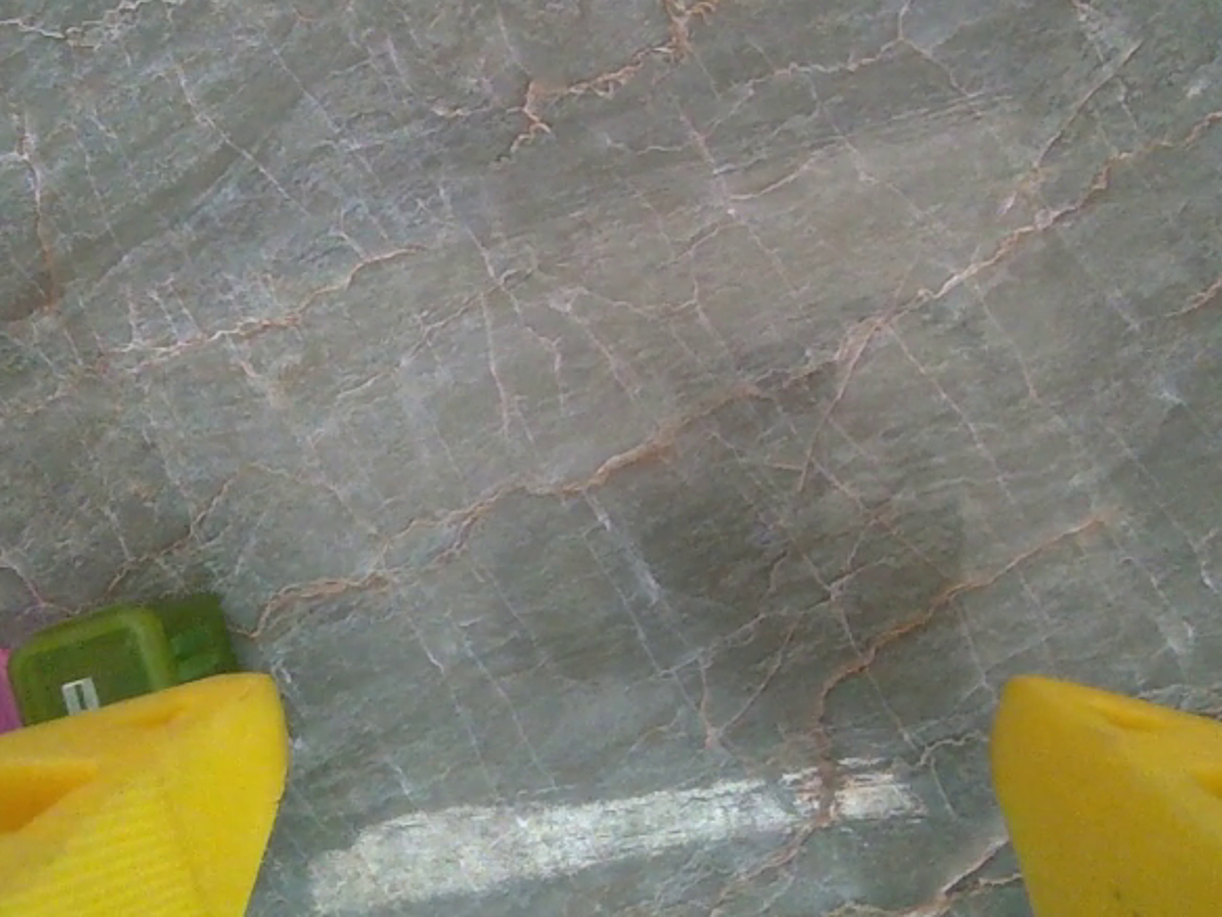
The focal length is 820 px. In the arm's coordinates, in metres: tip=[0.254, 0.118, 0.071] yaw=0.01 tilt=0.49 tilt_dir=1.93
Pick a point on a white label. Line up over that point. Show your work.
White label: pixel (86, 687)
Going straight down, the gripper lands at: (694, 598)
Error right in the image ~ -0.104 m
Error up in the image ~ -0.013 m
Image right, in the arm's axes = (cos(yaw), sin(yaw)) = (cos(0.01), sin(0.01)) = (1.000, 0.010)
Image up, in the arm's axes = (-sin(yaw), cos(yaw)) = (-0.010, 1.000)
Move = error right * image right + error up * image up = -0.104 * (1.000, 0.010) + (-0.013) * (-0.010, 1.000) = (-0.104, -0.014) m
Target = tip + move = (0.254, 0.118) + (-0.104, -0.014) = (0.150, 0.104) m
Length of the move = sqrt((-0.104)**2 + (-0.014)**2) = 0.105 m
Lined up before moving (within 0.02 m)? 0.105 >= 0.02, so no
